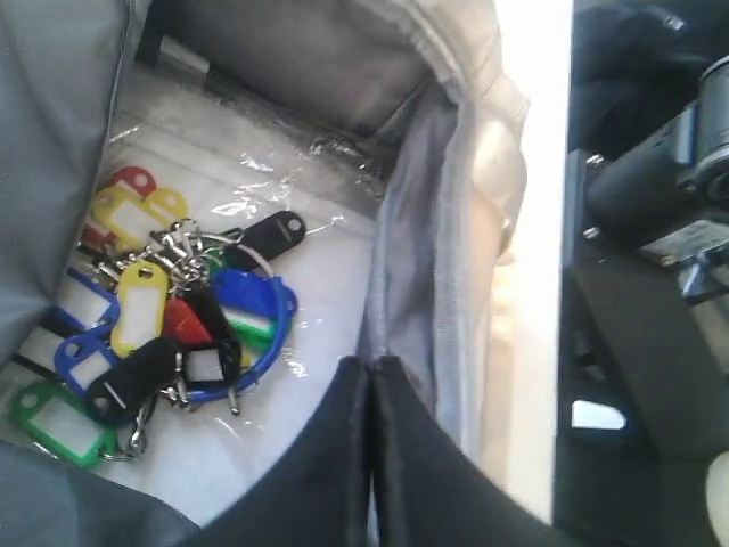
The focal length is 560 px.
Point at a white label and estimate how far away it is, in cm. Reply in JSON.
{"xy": [59, 421], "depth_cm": 24.7}
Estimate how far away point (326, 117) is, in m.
0.362
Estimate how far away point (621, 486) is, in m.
0.510
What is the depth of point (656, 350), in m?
0.463
